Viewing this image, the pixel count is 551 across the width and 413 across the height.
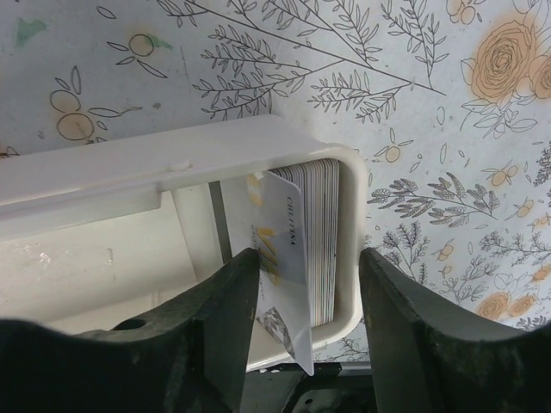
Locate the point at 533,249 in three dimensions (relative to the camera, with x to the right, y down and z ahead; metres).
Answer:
(0.212, 0.036, 0.286)

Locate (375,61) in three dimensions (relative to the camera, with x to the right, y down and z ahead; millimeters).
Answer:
(48, -69, 173)

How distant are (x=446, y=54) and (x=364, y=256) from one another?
120 millimetres

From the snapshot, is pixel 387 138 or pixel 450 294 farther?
pixel 450 294

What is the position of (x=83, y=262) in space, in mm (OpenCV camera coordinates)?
(-91, 27, 186)

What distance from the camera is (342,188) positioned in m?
0.13

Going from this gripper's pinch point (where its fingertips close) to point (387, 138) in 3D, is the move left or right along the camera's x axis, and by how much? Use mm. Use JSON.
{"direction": "right", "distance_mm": 47}

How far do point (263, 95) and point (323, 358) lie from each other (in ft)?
0.67

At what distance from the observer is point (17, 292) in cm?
18.5

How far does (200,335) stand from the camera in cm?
7.2

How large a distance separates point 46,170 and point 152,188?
49 millimetres

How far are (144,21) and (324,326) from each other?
0.469 ft

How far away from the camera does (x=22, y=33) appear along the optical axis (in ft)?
0.45

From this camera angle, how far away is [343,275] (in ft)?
0.50

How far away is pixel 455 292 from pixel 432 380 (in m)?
0.26

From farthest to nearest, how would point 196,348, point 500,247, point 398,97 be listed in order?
point 500,247, point 398,97, point 196,348

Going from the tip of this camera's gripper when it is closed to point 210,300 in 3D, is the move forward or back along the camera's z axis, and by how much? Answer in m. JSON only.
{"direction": "back", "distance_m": 0.056}

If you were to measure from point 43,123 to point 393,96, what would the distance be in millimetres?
154

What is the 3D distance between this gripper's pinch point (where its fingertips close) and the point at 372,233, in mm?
93

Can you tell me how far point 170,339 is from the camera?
0.206 feet

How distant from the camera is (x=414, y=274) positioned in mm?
259

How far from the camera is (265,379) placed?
26.9 cm

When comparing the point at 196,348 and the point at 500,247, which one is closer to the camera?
the point at 196,348

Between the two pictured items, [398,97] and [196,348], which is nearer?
[196,348]

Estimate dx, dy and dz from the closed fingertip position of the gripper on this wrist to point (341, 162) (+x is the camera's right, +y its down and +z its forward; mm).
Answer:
(9, -35, -24)

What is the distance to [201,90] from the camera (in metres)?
0.16

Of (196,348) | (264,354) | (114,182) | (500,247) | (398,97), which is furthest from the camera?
(500,247)
